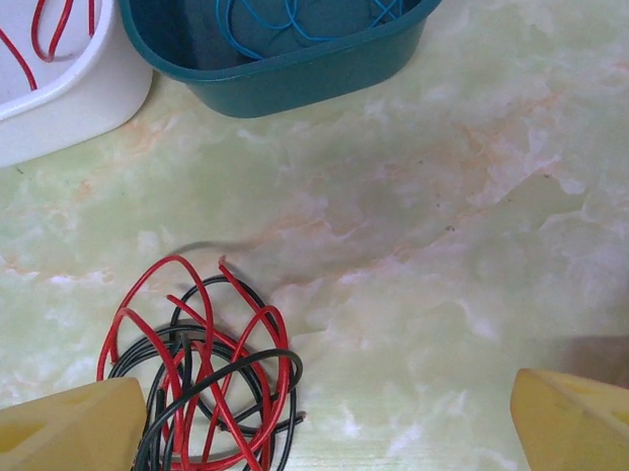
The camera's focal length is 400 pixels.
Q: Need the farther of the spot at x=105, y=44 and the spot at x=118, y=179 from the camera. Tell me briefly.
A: The spot at x=118, y=179.
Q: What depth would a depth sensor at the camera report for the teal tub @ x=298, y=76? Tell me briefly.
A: About 20 centimetres from the camera.
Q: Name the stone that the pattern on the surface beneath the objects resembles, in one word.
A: Marble
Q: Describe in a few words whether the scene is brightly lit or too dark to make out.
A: Brightly lit and easy to see
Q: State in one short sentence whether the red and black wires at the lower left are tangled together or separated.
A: The red and black wires are tangled together.
